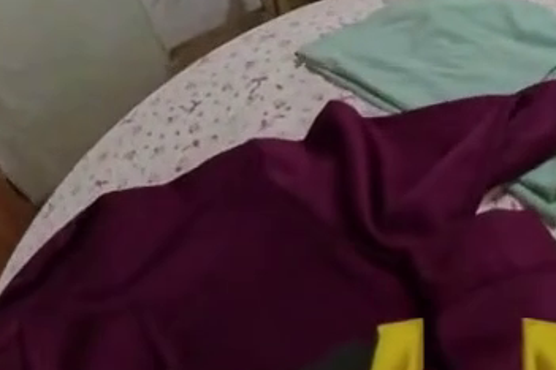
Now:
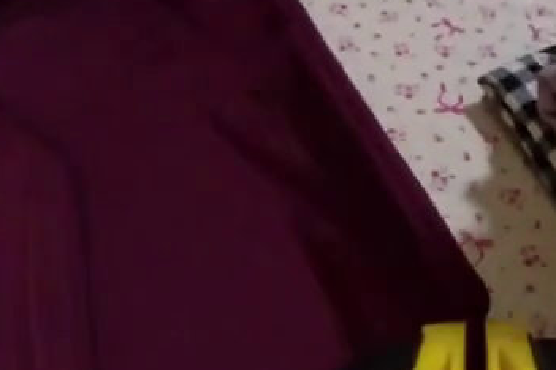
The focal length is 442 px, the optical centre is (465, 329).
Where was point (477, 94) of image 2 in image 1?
out of view
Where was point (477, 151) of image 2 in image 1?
out of view
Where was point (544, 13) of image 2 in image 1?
out of view
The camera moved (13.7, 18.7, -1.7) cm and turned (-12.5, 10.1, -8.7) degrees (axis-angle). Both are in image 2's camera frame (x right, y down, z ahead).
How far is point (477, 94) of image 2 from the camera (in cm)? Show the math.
Same point in image 1: out of view, so can't triangulate
Depth ≈ 30.5 cm
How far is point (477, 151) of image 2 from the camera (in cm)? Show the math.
Same point in image 1: out of view, so can't triangulate
Depth ≈ 29.4 cm
